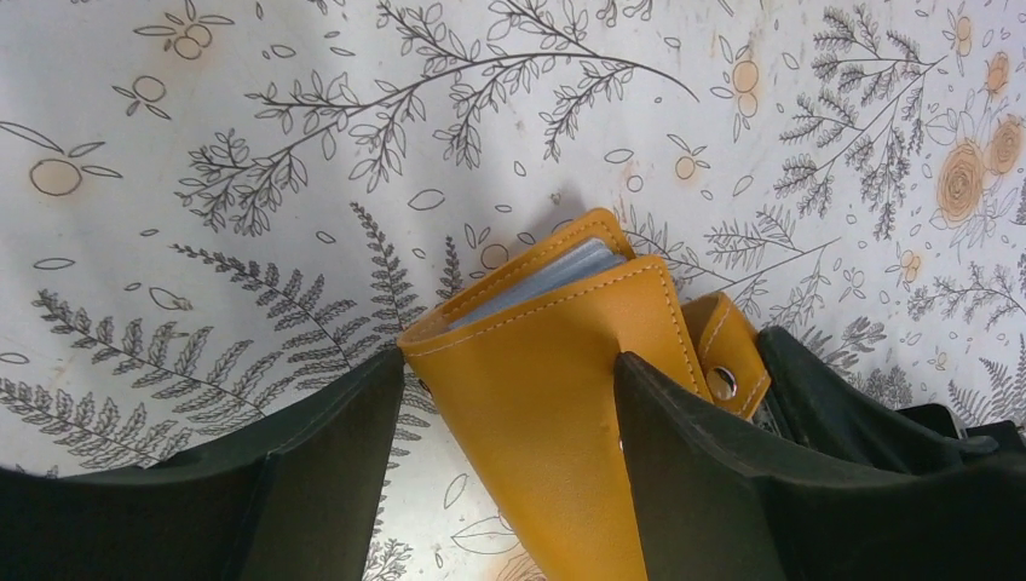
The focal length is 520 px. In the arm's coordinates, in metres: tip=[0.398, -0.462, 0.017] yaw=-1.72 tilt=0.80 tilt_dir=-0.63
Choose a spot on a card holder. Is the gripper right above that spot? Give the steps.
Card holder: at (558, 387)
Spot straight below the gripper: (507, 361)
Offset right in the image ~ 0.010 m
Offset up in the image ~ -0.005 m
Image right, in the arm's axes = (cos(yaw), sin(yaw)) = (cos(-1.72), sin(-1.72)) = (-0.149, -0.989)
Image up, in the arm's axes = (-sin(yaw), cos(yaw)) = (0.989, -0.149)
Move = offset right * image right + offset up * image up = 0.010 * (-0.149, -0.989) + (-0.005) * (0.989, -0.149) = (-0.006, -0.009) m
New position = tip + move = (0.398, -0.462) + (-0.006, -0.009) = (0.392, -0.471) m
Distance to move = sqrt((-0.006)**2 + (-0.009)**2) = 0.011 m
Lined up (within 0.02 m)? 0.011 < 0.02, so yes
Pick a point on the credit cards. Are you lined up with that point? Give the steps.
Credit cards: at (540, 282)
Spot straight below the gripper: (507, 361)
Offset right in the image ~ 0.012 m
Offset up in the image ~ 0.022 m
Image right, in the arm's axes = (cos(yaw), sin(yaw)) = (cos(-1.72), sin(-1.72)) = (-0.149, -0.989)
Image up, in the arm's axes = (-sin(yaw), cos(yaw)) = (0.989, -0.149)
Move = offset right * image right + offset up * image up = 0.012 * (-0.149, -0.989) + 0.022 * (0.989, -0.149) = (0.020, -0.015) m
New position = tip + move = (0.398, -0.462) + (0.020, -0.015) = (0.418, -0.477) m
Distance to move = sqrt(0.020**2 + (-0.015)**2) = 0.025 m
Lined up (within 0.02 m)? 0.025 >= 0.02, so no
